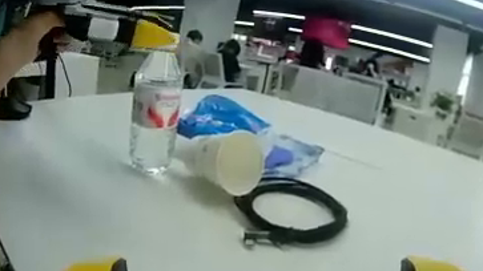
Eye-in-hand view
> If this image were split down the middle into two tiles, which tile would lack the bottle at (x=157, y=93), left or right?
Right.
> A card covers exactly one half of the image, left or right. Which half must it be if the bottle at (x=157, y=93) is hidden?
Left.
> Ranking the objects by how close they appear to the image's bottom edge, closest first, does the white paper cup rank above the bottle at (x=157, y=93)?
Yes.
